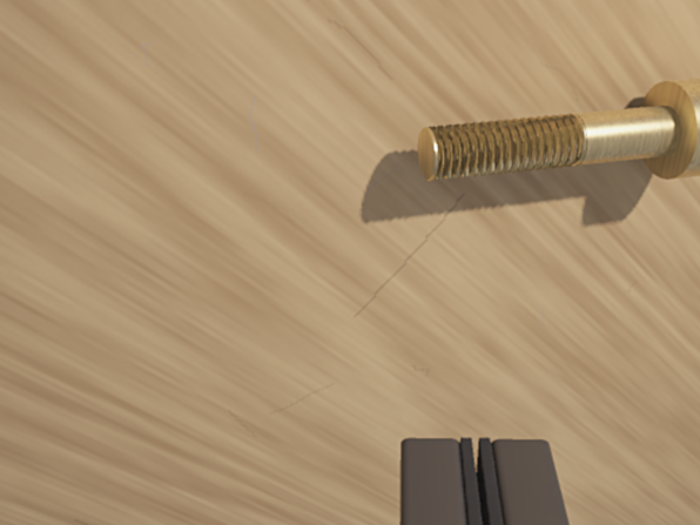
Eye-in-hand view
Need to know the nearer one: the surface at 589,471 or the surface at 173,94. -> The surface at 173,94.
Not the pixel distance, the real one: how far is the surface at 519,59 from the bolt at 661,132? Measure in millimeters. -> Roughly 48 mm.
how far is it the surface at 173,94 to the surface at 89,285
Measure in millimeters. -> Roughly 63 mm.
If I'm looking through this camera, how far away is the bolt at 661,132? Measure in millimeters. -> Roughly 216 mm.
How far away does the surface at 519,59 sit from the point where this was shot? Measure in millimeters. -> Roughly 219 mm.
Tell me the distance from the viewpoint to the surface at 89,285. Measure in millimeters. -> Roughly 222 mm.
Distance of the surface at 317,227 relative to the surface at 278,149? Measure in millimeters. -> Roughly 29 mm.
